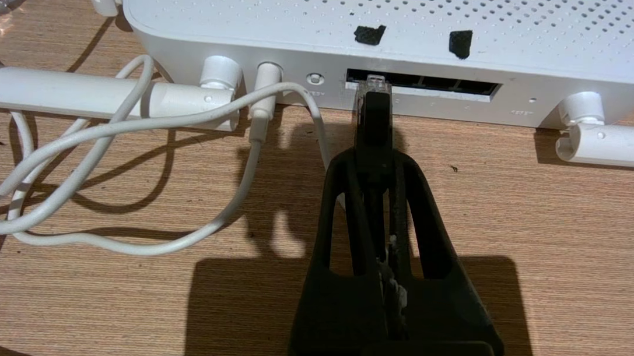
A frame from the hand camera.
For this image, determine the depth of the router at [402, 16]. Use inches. 5.2 in
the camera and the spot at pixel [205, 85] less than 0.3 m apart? Yes
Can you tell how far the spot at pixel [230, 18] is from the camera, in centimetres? 13.0 cm
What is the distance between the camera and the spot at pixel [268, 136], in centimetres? 15.2 cm
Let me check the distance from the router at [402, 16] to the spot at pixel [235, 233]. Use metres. 0.097 m
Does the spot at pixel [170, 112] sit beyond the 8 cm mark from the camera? Yes
